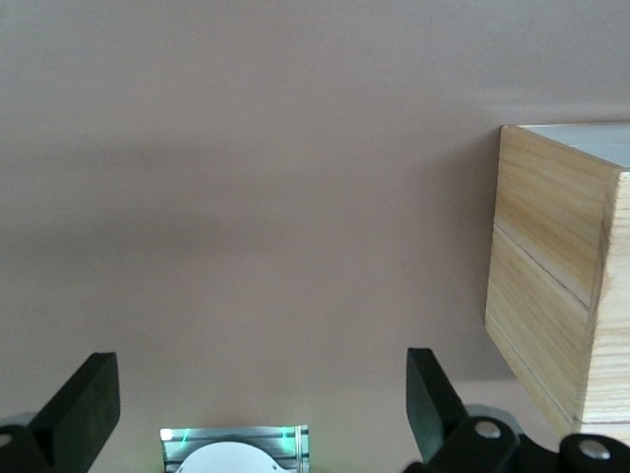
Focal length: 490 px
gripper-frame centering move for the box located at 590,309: 238 mm right and 60 mm down.
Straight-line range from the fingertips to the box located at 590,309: 322 mm.
